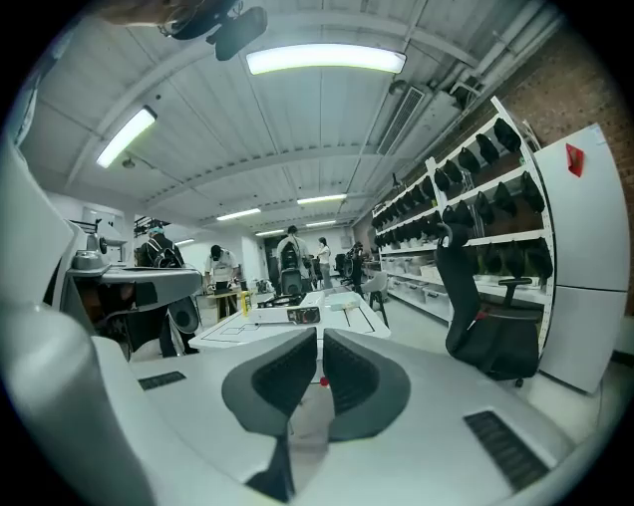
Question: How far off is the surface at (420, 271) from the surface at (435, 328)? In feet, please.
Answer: ~2.8 feet

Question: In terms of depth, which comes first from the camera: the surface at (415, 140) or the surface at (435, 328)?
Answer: The surface at (435, 328)

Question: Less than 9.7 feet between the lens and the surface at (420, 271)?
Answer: Yep

